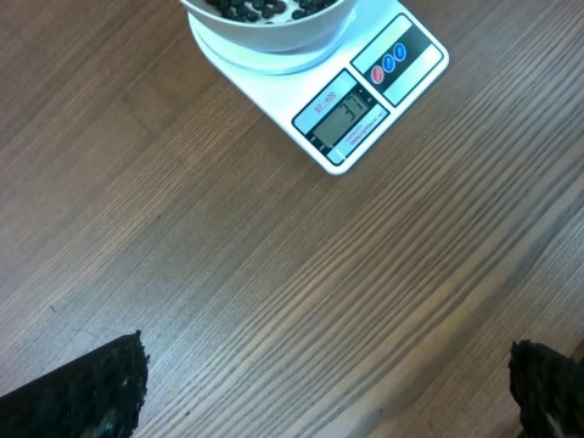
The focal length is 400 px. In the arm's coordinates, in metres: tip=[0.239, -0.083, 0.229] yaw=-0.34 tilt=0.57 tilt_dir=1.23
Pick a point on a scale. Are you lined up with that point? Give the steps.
Scale: at (335, 89)
Going straight down, the gripper lands at: (336, 292)
Offset right in the image ≈ -0.003 m
Offset up in the image ≈ 0.168 m
Image right, in the arm's axes = (cos(yaw), sin(yaw)) = (cos(-0.34), sin(-0.34)) = (0.943, -0.333)
Image up, in the arm's axes = (-sin(yaw), cos(yaw)) = (0.333, 0.943)
Move = offset right × image right + offset up × image up = -0.003 × (0.943, -0.333) + 0.168 × (0.333, 0.943) = (0.053, 0.159) m
Target = tip + move = (0.239, -0.083) + (0.053, 0.159) = (0.292, 0.076) m
Distance to move = √(0.053² + 0.159²) = 0.168 m
Lined up (within 0.02 m)? 0.168 ≥ 0.02, so no
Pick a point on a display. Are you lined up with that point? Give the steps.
Display: at (352, 108)
Going straight down, the gripper lands at: (336, 292)
Offset right in the image ≈ 0.011 m
Offset up in the image ≈ 0.152 m
Image right, in the arm's axes = (cos(yaw), sin(yaw)) = (cos(-0.34), sin(-0.34)) = (0.943, -0.333)
Image up, in the arm's axes = (-sin(yaw), cos(yaw)) = (0.333, 0.943)
Move = offset right × image right + offset up × image up = 0.011 × (0.943, -0.333) + 0.152 × (0.333, 0.943) = (0.061, 0.140) m
Target = tip + move = (0.239, -0.083) + (0.061, 0.140) = (0.300, 0.057) m
Distance to move = √(0.061² + 0.140²) = 0.153 m
Lined up (within 0.02 m)? 0.153 ≥ 0.02, so no
